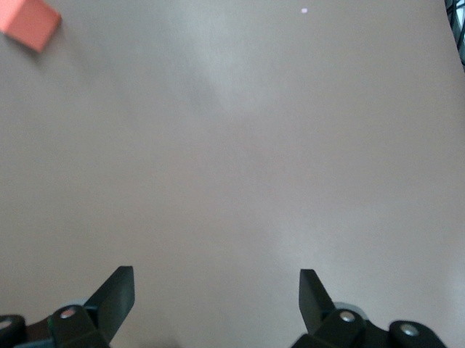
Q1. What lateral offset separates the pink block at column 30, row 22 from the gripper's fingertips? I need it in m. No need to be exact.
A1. left by 0.25m

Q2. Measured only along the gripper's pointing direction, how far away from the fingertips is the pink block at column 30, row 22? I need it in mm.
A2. 215mm

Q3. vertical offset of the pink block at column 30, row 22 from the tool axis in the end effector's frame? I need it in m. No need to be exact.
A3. up by 0.24m

